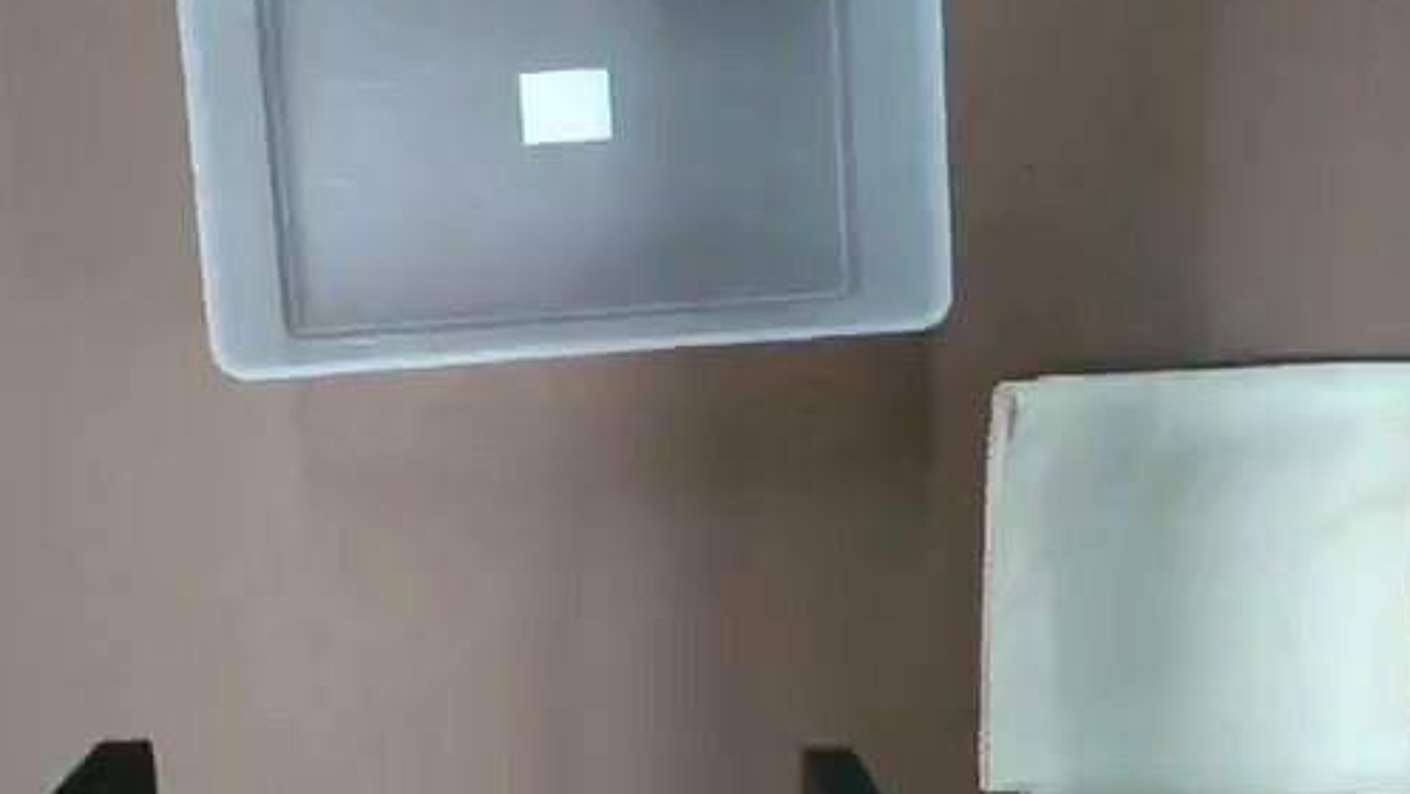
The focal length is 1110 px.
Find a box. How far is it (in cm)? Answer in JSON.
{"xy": [557, 341], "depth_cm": 49.0}
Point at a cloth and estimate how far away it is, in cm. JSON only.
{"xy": [1209, 577], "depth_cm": 59.2}
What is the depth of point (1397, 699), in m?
0.599
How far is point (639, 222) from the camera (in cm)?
57.7
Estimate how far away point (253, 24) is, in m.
0.551
